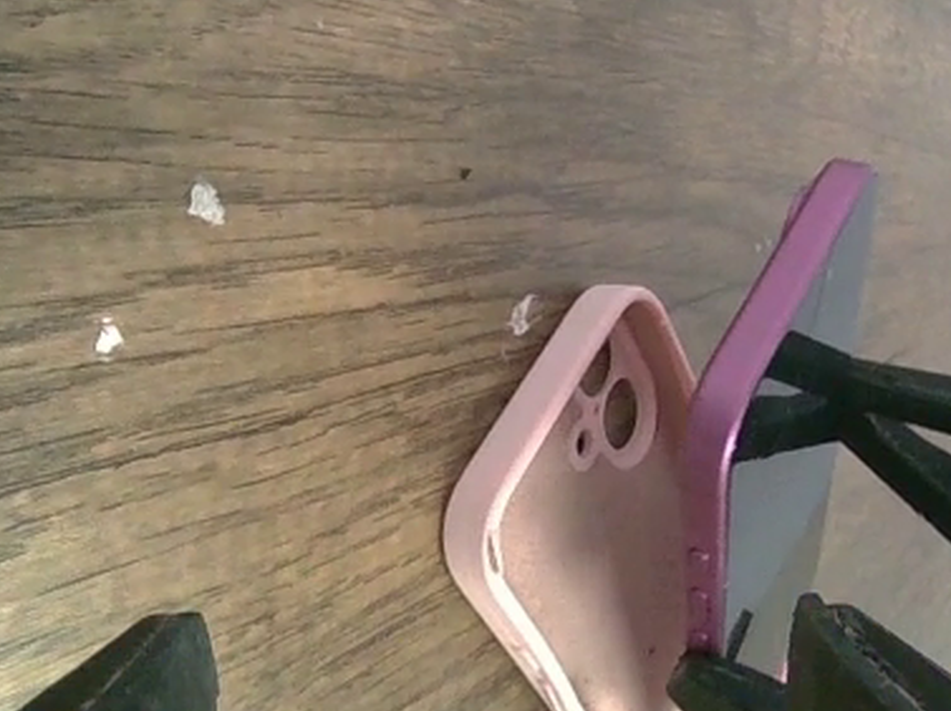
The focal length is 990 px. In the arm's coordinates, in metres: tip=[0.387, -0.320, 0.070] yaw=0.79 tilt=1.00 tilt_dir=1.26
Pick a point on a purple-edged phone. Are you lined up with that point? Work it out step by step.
Purple-edged phone: at (755, 515)
Going straight down, the gripper lands at: (140, 565)
Gap right in the image ≈ 0.107 m
Gap up in the image ≈ -0.010 m (measured in the arm's xy plane; from this camera angle, the point appears above the landing spot)
Image right, in the arm's axes = (cos(yaw), sin(yaw)) = (cos(0.79), sin(0.79)) = (0.704, 0.710)
Image up, in the arm's axes = (-sin(yaw), cos(yaw)) = (-0.710, 0.704)
Move = gap right × image right + gap up × image up = 0.107 × (0.704, 0.710) + (-0.010) × (-0.710, 0.704) = (0.082, 0.069) m
New position = tip + move = (0.387, -0.320) + (0.082, 0.069) = (0.469, -0.251) m
Length of the move = √(0.082² + 0.069²) = 0.107 m
Lined up (within 0.02 m)? 0.107 ≥ 0.02, so no
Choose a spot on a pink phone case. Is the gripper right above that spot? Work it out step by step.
Pink phone case: at (566, 550)
Going straight down, the gripper lands at: (140, 565)
Gap right in the image ≈ 0.100 m
Gap up in the image ≈ -0.021 m
Image right, in the arm's axes = (cos(yaw), sin(yaw)) = (cos(0.79), sin(0.79)) = (0.704, 0.710)
Image up, in the arm's axes = (-sin(yaw), cos(yaw)) = (-0.710, 0.704)
Move = gap right × image right + gap up × image up = 0.100 × (0.704, 0.710) + (-0.021) × (-0.710, 0.704) = (0.085, 0.056) m
New position = tip + move = (0.387, -0.320) + (0.085, 0.056) = (0.472, -0.264) m
Length of the move = √(0.085² + 0.056²) = 0.102 m
Lined up (within 0.02 m)? 0.102 ≥ 0.02, so no
